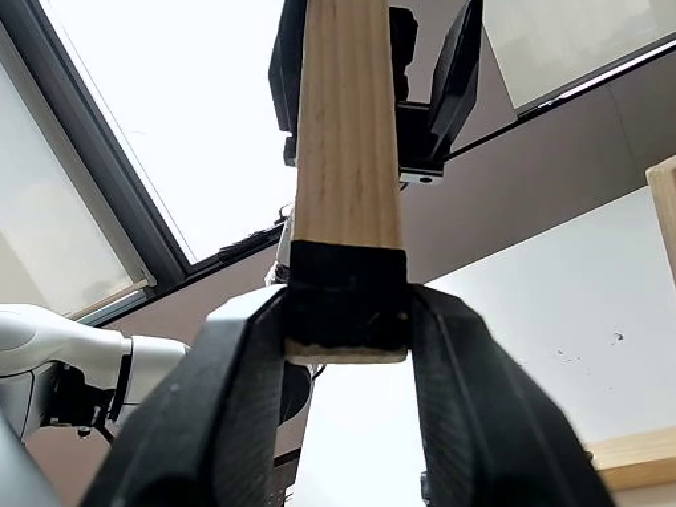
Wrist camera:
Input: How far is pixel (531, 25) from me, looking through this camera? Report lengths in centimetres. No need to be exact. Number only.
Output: 144
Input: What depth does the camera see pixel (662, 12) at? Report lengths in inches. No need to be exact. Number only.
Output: 55
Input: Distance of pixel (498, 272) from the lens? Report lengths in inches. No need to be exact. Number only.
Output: 30
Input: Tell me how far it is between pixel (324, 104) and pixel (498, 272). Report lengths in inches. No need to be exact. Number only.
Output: 29
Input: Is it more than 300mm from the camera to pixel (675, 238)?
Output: no
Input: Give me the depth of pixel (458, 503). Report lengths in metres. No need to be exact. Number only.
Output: 0.06
